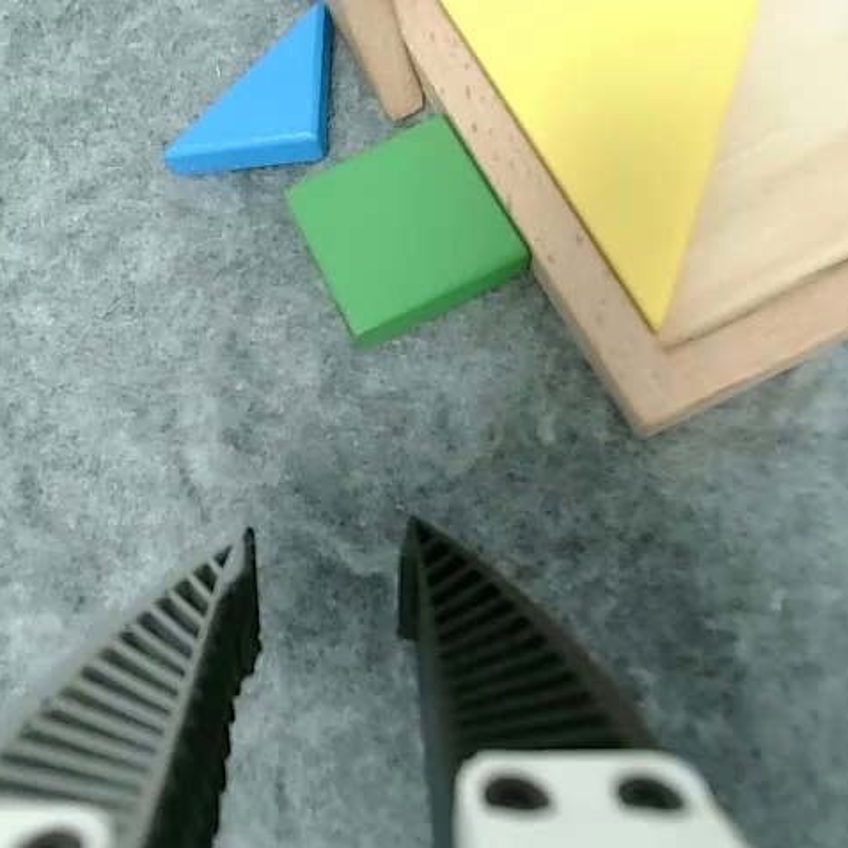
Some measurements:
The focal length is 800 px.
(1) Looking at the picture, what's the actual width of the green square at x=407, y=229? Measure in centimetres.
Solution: 3.4 centimetres
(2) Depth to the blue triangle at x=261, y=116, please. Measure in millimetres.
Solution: 162 millimetres
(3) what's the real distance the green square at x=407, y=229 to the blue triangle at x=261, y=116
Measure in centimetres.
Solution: 3.9 centimetres
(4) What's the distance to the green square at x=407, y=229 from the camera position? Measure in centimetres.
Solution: 15.1 centimetres
